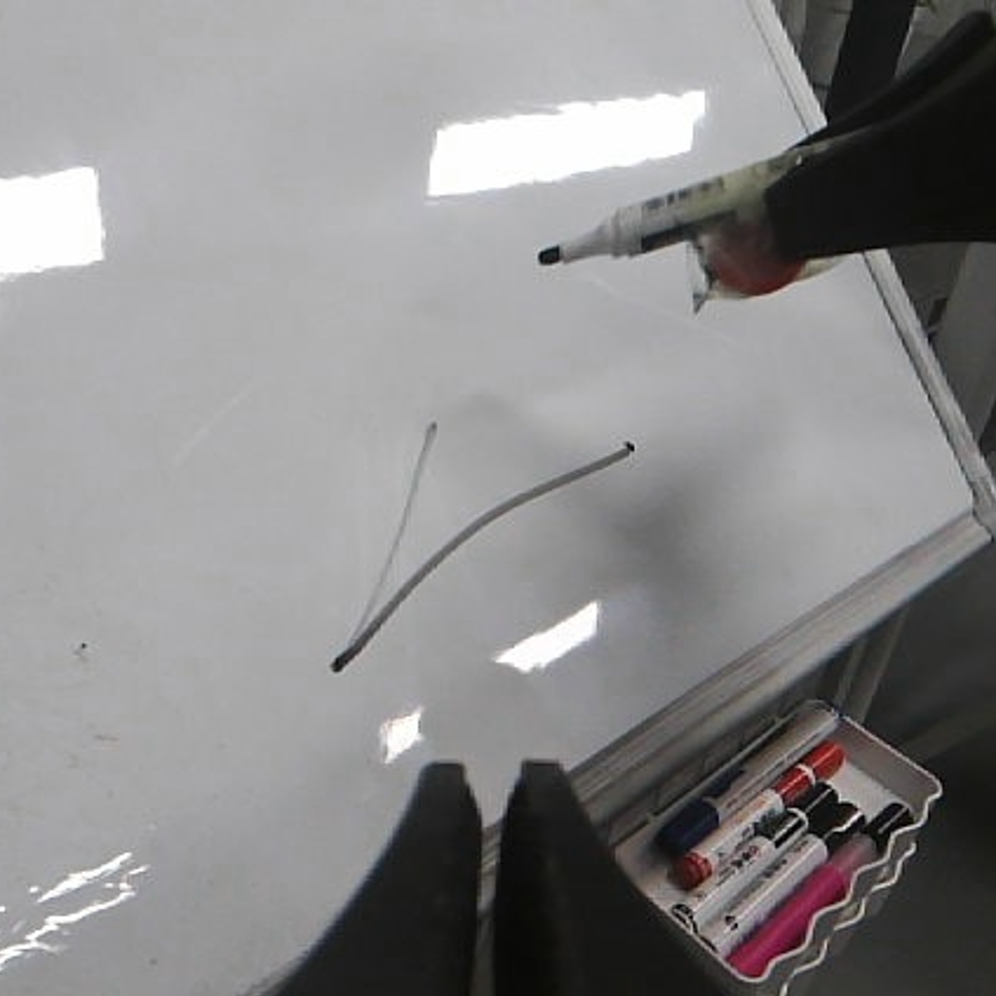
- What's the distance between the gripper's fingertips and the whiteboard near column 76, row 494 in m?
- 0.201 meters
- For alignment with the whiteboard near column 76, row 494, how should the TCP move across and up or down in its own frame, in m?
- left 0.100 meters / down 0.023 meters
